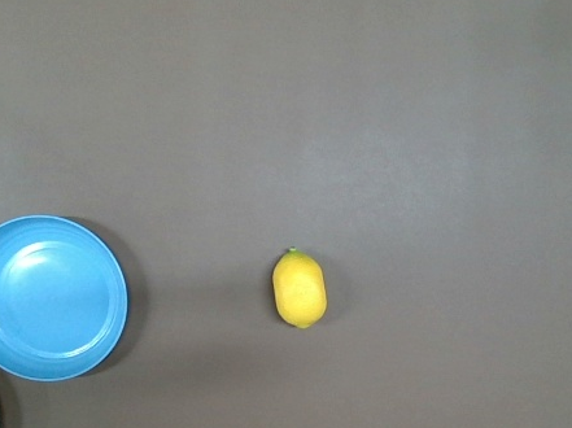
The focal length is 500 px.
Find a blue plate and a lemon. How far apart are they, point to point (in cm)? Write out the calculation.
Blue plate: pixel (43, 295), depth ≈ 60.6 cm
Lemon: pixel (296, 275), depth ≈ 55.7 cm
Gap in the image plane ≈ 30.7 cm
Depth gap = 60.6 - 55.7 = 4.9 cm
Total distance = √(gap in the image plane² + depth gap²) = √(30.7² + 4.9²) = 31.1 cm
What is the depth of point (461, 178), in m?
0.601
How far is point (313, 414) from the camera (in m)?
0.631
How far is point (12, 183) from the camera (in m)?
0.599
